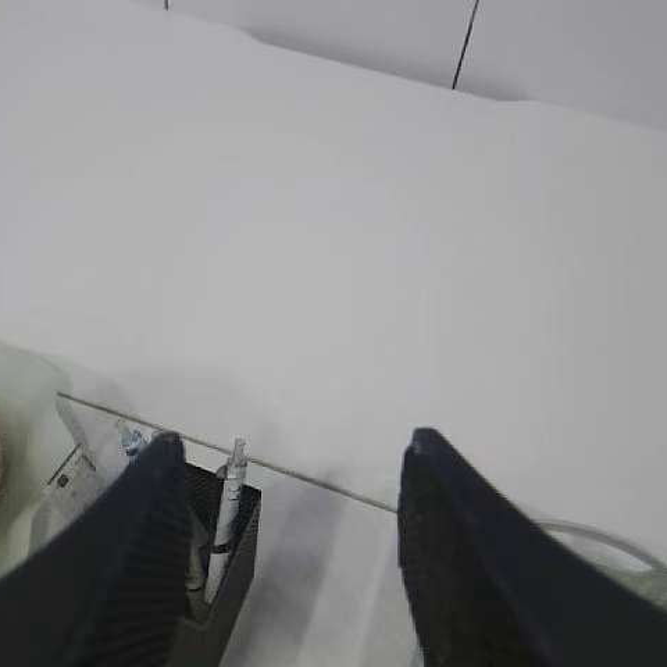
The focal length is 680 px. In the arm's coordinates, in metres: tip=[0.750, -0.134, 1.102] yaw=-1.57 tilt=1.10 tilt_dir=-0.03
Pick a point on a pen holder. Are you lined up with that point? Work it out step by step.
Pen holder: pixel (228, 585)
Going straight down, the gripper lands: below the picture
Offset right in the picture: about -0.012 m
Offset up in the picture: about 0.046 m
Picture right, in the arm's axes = (cos(yaw), sin(yaw)) = (cos(-1.57), sin(-1.57)) = (0.001, -1.000)
Picture up, in the arm's axes = (-sin(yaw), cos(yaw)) = (1.000, 0.001)
Move = offset right * picture right + offset up * picture up = -0.012 * (0.001, -1.000) + 0.046 * (1.000, 0.001) = (0.046, 0.012) m
Goal = tip + move = (0.750, -0.134) + (0.046, 0.012) = (0.796, -0.122) m
Distance to move = sqrt(0.046^2 + 0.012^2) = 0.048 m
Lined up (within 0.02 m)? 0.048 >= 0.02, so no
